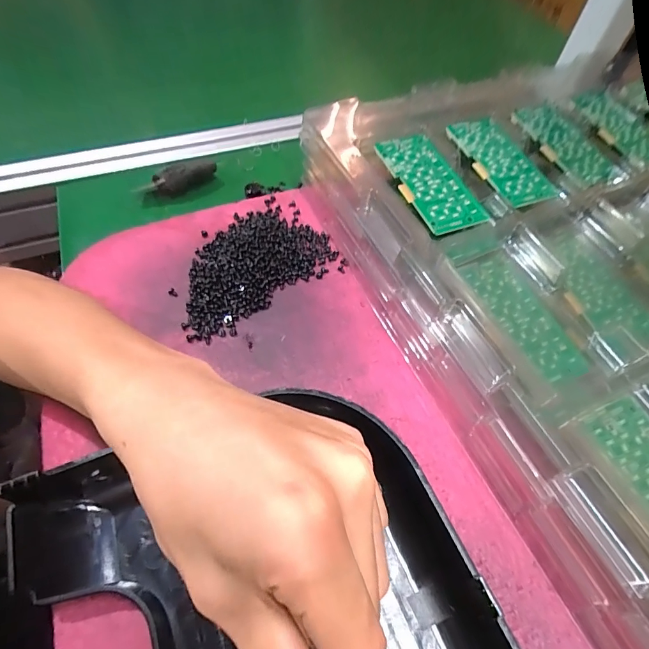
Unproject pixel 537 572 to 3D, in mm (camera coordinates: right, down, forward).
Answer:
(114, 133, 213)

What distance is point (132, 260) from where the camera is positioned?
31.1 cm

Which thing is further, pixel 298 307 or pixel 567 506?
pixel 298 307

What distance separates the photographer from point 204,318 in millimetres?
281

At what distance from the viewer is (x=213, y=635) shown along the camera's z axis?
18.8cm

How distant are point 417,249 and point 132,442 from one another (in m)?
0.19

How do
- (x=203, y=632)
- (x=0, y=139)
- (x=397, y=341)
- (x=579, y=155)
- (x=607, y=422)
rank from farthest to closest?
(x=0, y=139)
(x=579, y=155)
(x=397, y=341)
(x=607, y=422)
(x=203, y=632)

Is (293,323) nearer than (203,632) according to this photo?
No

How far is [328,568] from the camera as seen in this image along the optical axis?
4.09 inches

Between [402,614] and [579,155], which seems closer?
[402,614]

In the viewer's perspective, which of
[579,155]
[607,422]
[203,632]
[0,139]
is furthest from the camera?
[0,139]

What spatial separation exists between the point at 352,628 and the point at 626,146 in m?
0.41

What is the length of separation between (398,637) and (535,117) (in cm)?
38.9

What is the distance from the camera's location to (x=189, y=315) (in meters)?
0.28

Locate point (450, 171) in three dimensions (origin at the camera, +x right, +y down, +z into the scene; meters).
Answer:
(0.095, -0.116, 0.300)

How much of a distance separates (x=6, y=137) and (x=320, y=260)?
1.16 meters

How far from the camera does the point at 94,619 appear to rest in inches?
7.51

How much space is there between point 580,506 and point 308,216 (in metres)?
0.28

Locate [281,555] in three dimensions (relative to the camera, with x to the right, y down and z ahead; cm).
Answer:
(-1.1, 5.9, 10.1)

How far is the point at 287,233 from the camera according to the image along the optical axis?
1.076 ft

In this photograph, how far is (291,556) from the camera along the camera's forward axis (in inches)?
3.98

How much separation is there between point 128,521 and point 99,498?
2.0cm

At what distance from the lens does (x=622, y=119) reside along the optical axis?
0.36 metres
